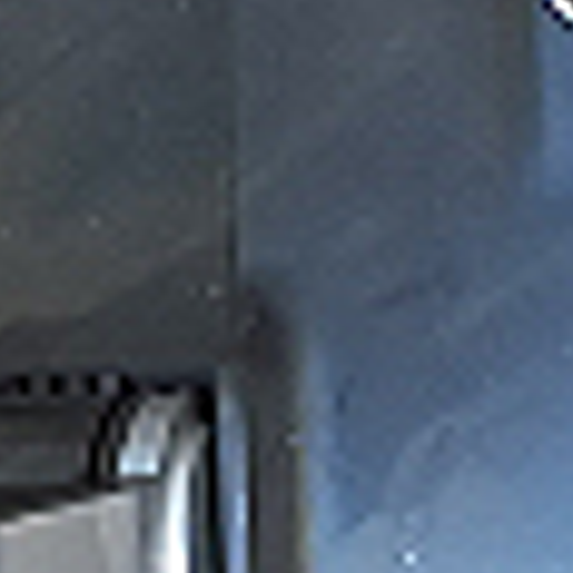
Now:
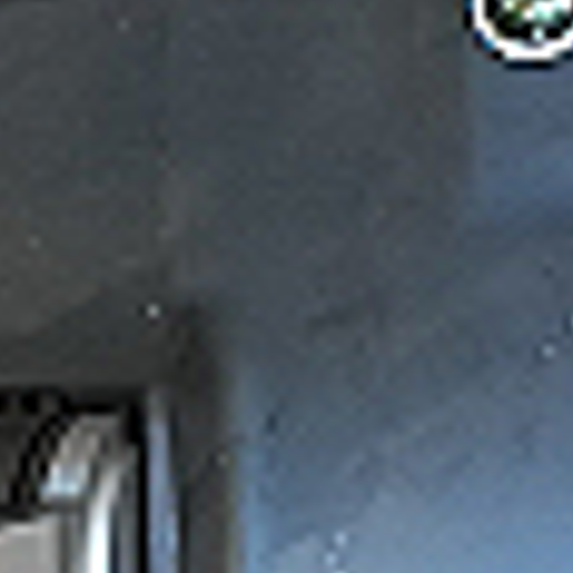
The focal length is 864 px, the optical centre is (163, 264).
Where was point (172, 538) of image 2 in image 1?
[242, 517]
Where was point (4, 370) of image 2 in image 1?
[65, 351]
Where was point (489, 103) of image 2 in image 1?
[563, 75]
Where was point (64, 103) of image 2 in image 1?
[120, 84]
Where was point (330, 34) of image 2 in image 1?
[396, 7]
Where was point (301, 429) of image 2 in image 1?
[371, 407]
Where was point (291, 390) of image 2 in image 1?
[361, 367]
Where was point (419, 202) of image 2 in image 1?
[491, 176]
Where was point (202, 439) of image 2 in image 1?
[270, 418]
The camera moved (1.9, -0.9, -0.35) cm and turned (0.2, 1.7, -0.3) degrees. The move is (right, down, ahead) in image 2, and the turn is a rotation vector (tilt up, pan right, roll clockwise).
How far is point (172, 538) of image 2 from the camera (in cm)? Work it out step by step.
In image 1: (242, 517)
Lens distortion: small
Corrected for the turn = (242, 517) rotated by (-0.2, -1.7, 0.3) degrees = (215, 520)
Parallax in x = 215 - 172 = 43 px
Pixels from centre = 215 - 163 = 52 px
Depth = (focal length * move right - pixels from centre * move ahead) / parallax = (864 * 1.9 - 52 * (-0.35)) / 43 = (1641.6 - (-18.2)) / 43 = 1659.8 / 43 = 38.6 cm
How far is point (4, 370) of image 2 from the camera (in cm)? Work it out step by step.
In image 1: (65, 351)
Lens distortion: small
Corrected for the turn = (65, 351) rotated by (-0.2, -1.7, 0.3) degrees = (38, 354)
Parallax in x = 38 - 4 = 34 px
Pixels from centre = 38 - 163 = -125 px
Depth = (focal length * move right - pixels from centre * move ahead) / parallax = (864 * 1.9 - (-125) * (-0.35)) / 34 = (1641.6 - 43.75) / 34 = 1597.85 / 34 = 47.0 cm
